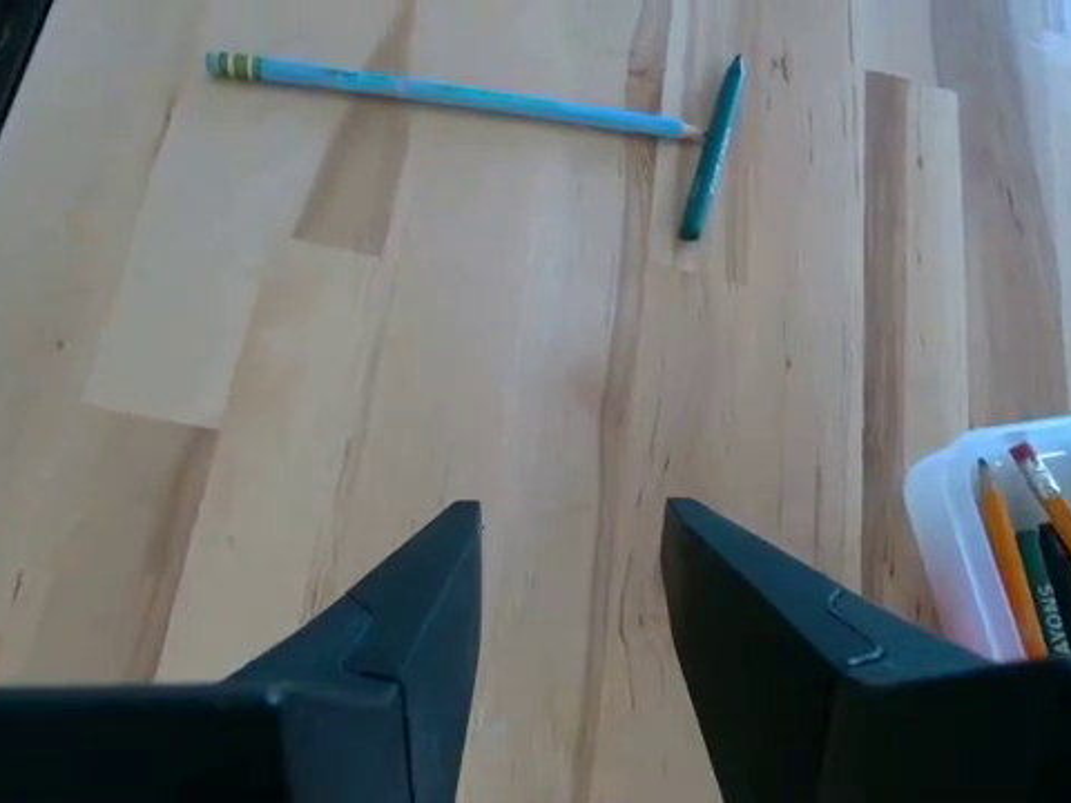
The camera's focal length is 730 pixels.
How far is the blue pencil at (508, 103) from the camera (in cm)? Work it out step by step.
Real size ~ 18.4 cm
Endpoints: (205, 62), (698, 129)
Size in pixels = sqrt((698 - 205)**2 + (129 - 62)**2) = 498 px
Distance from the camera = focal length * real size / size in pixels = 730 * 18.4 / 498 = 27.0 cm
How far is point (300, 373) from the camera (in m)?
0.24
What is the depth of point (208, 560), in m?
0.22
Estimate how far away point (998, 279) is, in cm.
28.9
